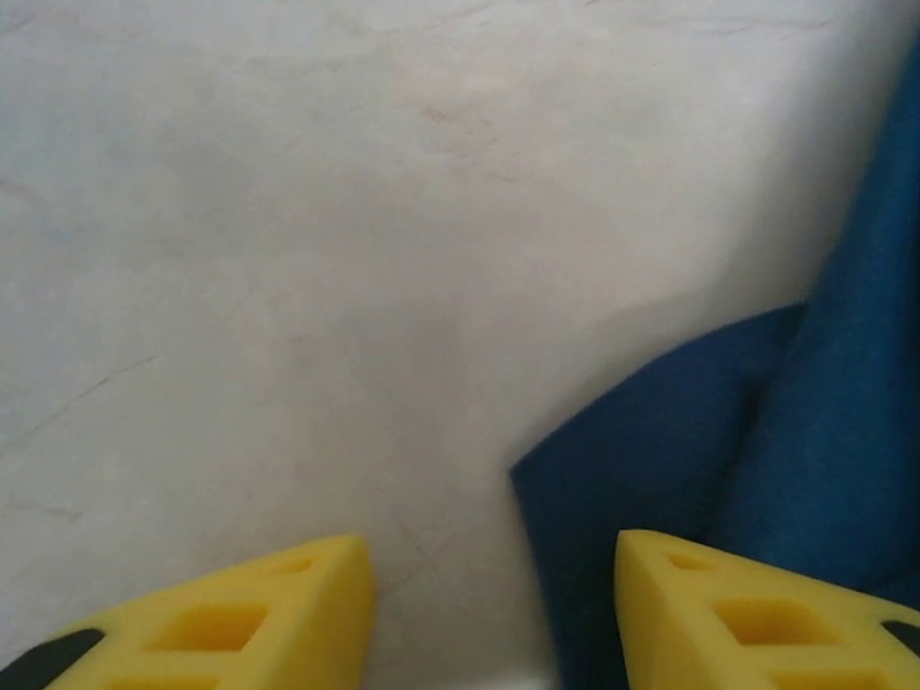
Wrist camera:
[INFO] fingertip distance (the navy fabric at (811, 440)): 6 cm
